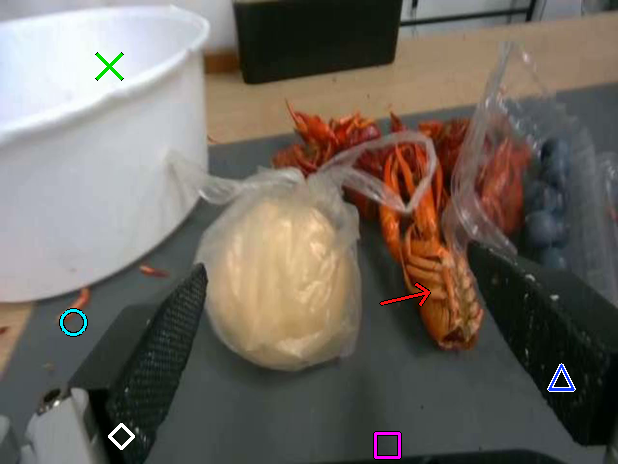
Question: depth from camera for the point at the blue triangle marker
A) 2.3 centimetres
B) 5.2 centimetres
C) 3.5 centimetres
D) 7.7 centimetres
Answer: D) 7.7 centimetres

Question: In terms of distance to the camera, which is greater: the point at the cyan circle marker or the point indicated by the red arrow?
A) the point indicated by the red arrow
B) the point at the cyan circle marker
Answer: B) the point at the cyan circle marker

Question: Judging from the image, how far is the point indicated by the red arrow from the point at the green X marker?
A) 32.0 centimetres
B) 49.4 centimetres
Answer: A) 32.0 centimetres

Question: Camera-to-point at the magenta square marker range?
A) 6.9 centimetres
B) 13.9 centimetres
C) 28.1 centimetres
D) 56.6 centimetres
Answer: B) 13.9 centimetres

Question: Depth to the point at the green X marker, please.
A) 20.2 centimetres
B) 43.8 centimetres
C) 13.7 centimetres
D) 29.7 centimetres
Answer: D) 29.7 centimetres

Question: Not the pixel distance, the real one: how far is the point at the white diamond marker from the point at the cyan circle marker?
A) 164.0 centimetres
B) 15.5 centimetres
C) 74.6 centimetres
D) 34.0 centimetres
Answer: B) 15.5 centimetres

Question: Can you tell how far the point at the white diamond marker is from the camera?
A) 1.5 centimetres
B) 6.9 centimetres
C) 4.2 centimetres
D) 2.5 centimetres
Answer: B) 6.9 centimetres

